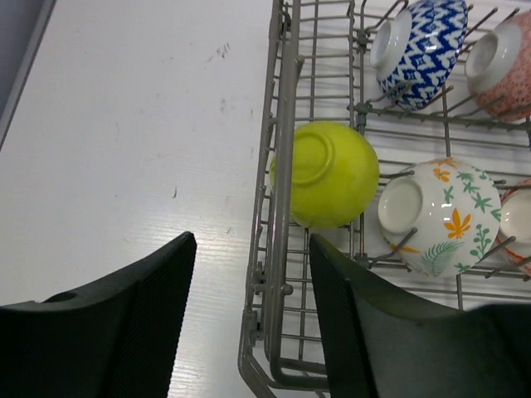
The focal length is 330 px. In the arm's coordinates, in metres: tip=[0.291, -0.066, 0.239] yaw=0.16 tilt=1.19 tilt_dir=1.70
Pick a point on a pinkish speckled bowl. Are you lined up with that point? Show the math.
Pinkish speckled bowl: at (506, 62)
Spot straight below the gripper: (242, 278)
Offset right in the picture ≈ 0.256 m
Offset up in the picture ≈ 0.209 m
Picture right, in the arm's axes = (cos(yaw), sin(yaw)) = (cos(0.16), sin(0.16)) = (0.987, 0.159)
Picture up, in the arm's axes = (-sin(yaw), cos(yaw)) = (-0.159, 0.987)
Move = offset right × picture right + offset up × picture up = 0.256 × (0.987, 0.159) + 0.209 × (-0.159, 0.987) = (0.219, 0.247) m
Goal = tip + move = (0.291, -0.066) + (0.219, 0.247) = (0.510, 0.181) m
Distance to move = √(0.219² + 0.247²) = 0.330 m
Lined up (within 0.02 m)? 0.330 ≥ 0.02, so no
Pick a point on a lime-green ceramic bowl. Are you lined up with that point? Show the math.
Lime-green ceramic bowl: at (332, 174)
Spot straight below the gripper: (242, 278)
Offset right in the picture ≈ 0.073 m
Offset up in the picture ≈ 0.082 m
Picture right, in the arm's axes = (cos(yaw), sin(yaw)) = (cos(0.16), sin(0.16)) = (0.987, 0.159)
Picture up, in the arm's axes = (-sin(yaw), cos(yaw)) = (-0.159, 0.987)
Move = offset right × picture right + offset up × picture up = 0.073 × (0.987, 0.159) + 0.082 × (-0.159, 0.987) = (0.059, 0.093) m
Goal = tip + move = (0.291, -0.066) + (0.059, 0.093) = (0.350, 0.027) m
Distance to move = √(0.059² + 0.093²) = 0.110 m
Lined up (within 0.02 m)? 0.110 ≥ 0.02, so no
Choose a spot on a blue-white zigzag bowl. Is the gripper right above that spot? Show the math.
Blue-white zigzag bowl: at (419, 50)
Spot straight below the gripper: (242, 278)
Offset right in the picture ≈ 0.160 m
Offset up in the picture ≈ 0.208 m
Picture right, in the arm's axes = (cos(yaw), sin(yaw)) = (cos(0.16), sin(0.16)) = (0.987, 0.159)
Picture up, in the arm's axes = (-sin(yaw), cos(yaw)) = (-0.159, 0.987)
Move = offset right × picture right + offset up × picture up = 0.160 × (0.987, 0.159) + 0.208 × (-0.159, 0.987) = (0.125, 0.231) m
Goal = tip + move = (0.291, -0.066) + (0.125, 0.231) = (0.416, 0.165) m
Distance to move = √(0.125² + 0.231²) = 0.263 m
Lined up (within 0.02 m)? 0.263 ≥ 0.02, so no
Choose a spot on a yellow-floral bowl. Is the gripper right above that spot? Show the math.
Yellow-floral bowl: at (448, 215)
Spot straight below the gripper: (242, 278)
Offset right in the picture ≈ 0.170 m
Offset up in the picture ≈ 0.045 m
Picture right, in the arm's axes = (cos(yaw), sin(yaw)) = (cos(0.16), sin(0.16)) = (0.987, 0.159)
Picture up, in the arm's axes = (-sin(yaw), cos(yaw)) = (-0.159, 0.987)
Move = offset right × picture right + offset up × picture up = 0.170 × (0.987, 0.159) + 0.045 × (-0.159, 0.987) = (0.161, 0.071) m
Goal = tip + move = (0.291, -0.066) + (0.161, 0.071) = (0.452, 0.005) m
Distance to move = √(0.161² + 0.071²) = 0.176 m
Lined up (within 0.02 m)? 0.176 ≥ 0.02, so no
